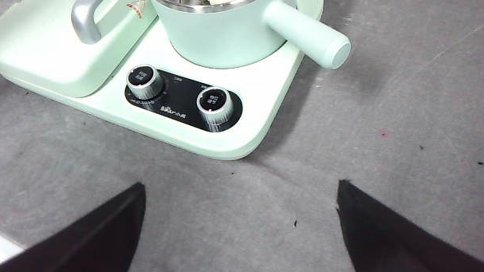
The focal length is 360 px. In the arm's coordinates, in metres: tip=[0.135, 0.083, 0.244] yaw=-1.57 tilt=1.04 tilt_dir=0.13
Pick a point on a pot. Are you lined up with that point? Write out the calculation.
Pot: at (218, 29)
Spot straight below the gripper: below the picture
Offset right in the picture ≈ -0.045 m
Offset up in the picture ≈ 0.209 m
Picture right, in the arm's axes = (cos(yaw), sin(yaw)) = (cos(-1.57), sin(-1.57)) = (0.001, -1.000)
Picture up, in the arm's axes = (-sin(yaw), cos(yaw)) = (1.000, 0.001)
Move = offset right × picture right + offset up × picture up = -0.045 × (0.001, -1.000) + 0.209 × (1.000, 0.001) = (0.209, 0.045) m
Goal = tip + move = (0.135, 0.083) + (0.209, 0.045) = (0.344, 0.128) m
Length of the move = √(0.209² + 0.045²) = 0.214 m
Lined up (within 0.02 m)? 0.214 ≥ 0.02, so no
